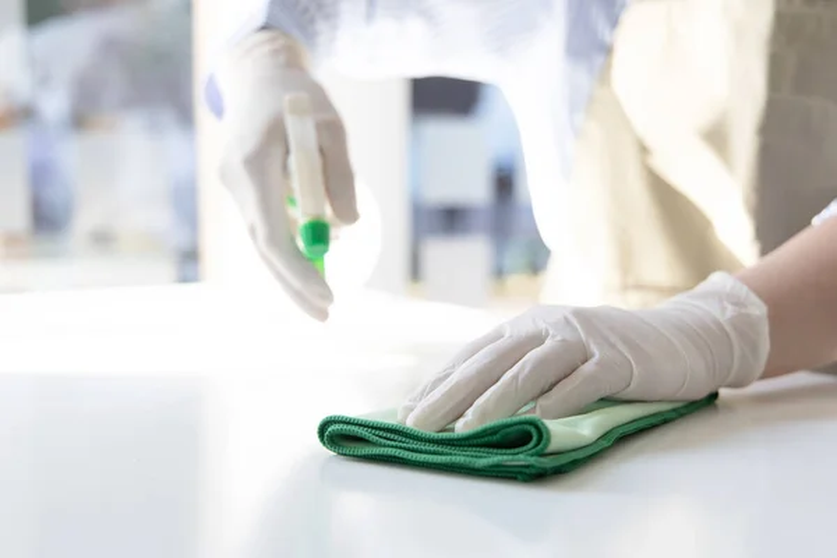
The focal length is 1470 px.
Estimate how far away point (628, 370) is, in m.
0.772
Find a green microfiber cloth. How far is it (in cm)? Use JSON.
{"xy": [501, 438], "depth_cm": 68.3}
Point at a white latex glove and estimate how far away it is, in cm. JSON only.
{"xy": [600, 357], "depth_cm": 76.5}
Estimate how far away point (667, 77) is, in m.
1.054
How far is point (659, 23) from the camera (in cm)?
105.9
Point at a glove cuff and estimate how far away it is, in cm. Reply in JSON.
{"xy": [735, 324], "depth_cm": 84.0}
